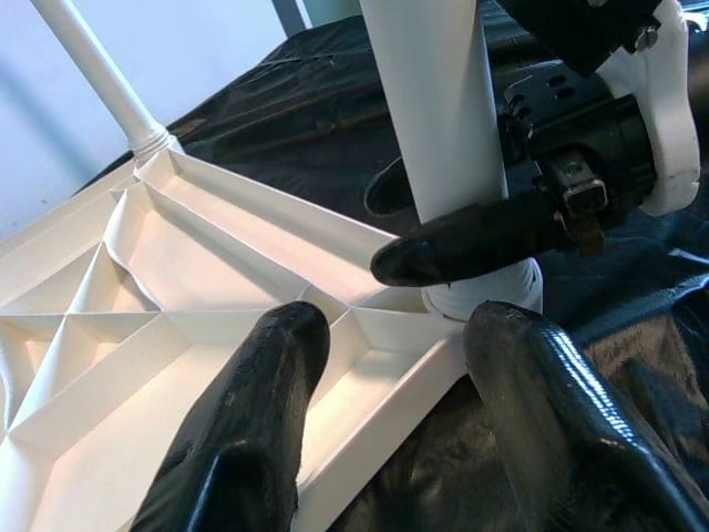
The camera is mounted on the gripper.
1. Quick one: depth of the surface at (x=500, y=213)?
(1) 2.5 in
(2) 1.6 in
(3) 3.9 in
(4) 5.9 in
4
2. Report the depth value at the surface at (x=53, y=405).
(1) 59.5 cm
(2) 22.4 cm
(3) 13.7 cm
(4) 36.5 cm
2
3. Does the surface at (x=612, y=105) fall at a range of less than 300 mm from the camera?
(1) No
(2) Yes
2
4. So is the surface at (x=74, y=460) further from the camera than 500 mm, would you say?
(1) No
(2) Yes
1
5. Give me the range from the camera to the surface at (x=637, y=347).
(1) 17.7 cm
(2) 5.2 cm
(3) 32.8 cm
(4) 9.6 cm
1
